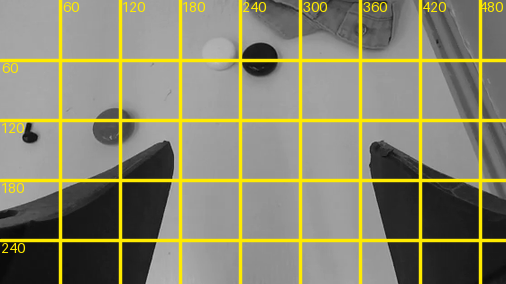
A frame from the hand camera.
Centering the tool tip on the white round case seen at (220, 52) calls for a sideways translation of seven centimetres to the left.
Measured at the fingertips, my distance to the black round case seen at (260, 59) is thirty-three centimetres.
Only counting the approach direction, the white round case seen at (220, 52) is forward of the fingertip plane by twenty-eight centimetres.
